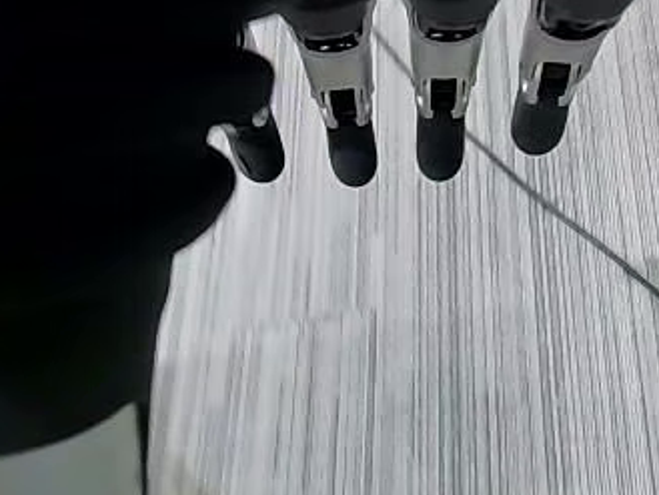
How far is point x=331, y=371 from where the picture was taken, in mm?
Answer: about 762 millimeters
How far is point x=315, y=165 from where the picture was taken, in mm?
Answer: about 859 millimeters
How far is point x=213, y=463 from where the picture was taken, in mm?
Answer: about 846 millimeters
How far is point x=529, y=383 from where the picture was taken, in mm?
Answer: about 612 millimeters
